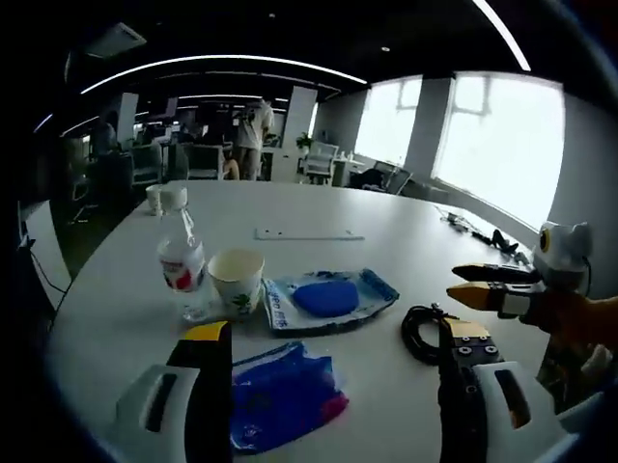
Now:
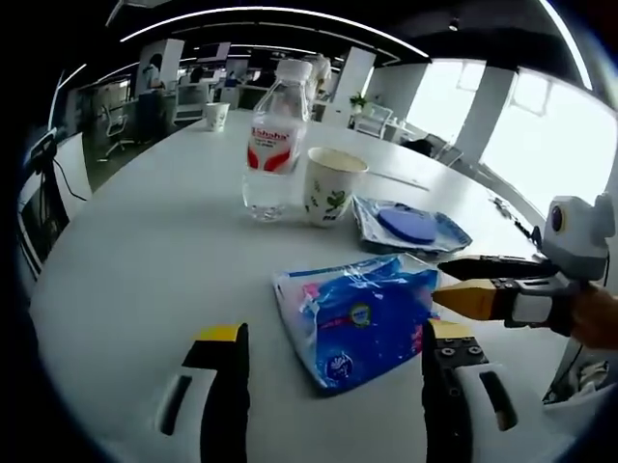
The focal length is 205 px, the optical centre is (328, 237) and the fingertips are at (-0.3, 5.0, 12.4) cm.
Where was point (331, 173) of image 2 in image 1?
[226, 284]
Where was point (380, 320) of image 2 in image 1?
[284, 402]
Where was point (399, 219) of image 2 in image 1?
[316, 293]
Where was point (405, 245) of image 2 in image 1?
[316, 324]
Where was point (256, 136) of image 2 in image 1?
[163, 264]
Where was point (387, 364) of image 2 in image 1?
[296, 433]
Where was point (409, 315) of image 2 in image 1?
[314, 394]
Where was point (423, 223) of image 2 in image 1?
[344, 289]
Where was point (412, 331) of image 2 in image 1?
[320, 406]
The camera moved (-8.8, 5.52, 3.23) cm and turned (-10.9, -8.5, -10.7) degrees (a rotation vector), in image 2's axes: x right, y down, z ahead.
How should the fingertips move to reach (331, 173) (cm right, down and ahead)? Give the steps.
Same point in image 1: (226, 284)
Lens distortion: too large to triangulate
Depth ≈ 19.2 cm
Right of the camera ≈ 0.3 cm
Down from the camera ≈ -6.3 cm
From the fingertips = (right, down, depth) − fingertips = (0.3, -6.3, 19.2) − (-0.3, 5.0, 12.4) = (0.6, -11.3, 6.8) cm
Would closing now pinch that exact spot? no
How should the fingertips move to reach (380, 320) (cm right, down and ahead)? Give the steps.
Same point in image 1: (284, 402)
Lens distortion: too large to triangulate
Depth ≈ 14.6 cm
Right of the camera ≈ 4.1 cm
Down from the camera ≈ 6.4 cm
From the fingertips = (right, down, depth) − fingertips = (4.1, 6.4, 14.6) − (-0.3, 5.0, 12.4) = (4.4, 1.4, 2.2) cm
Would closing now pinch that exact spot? no
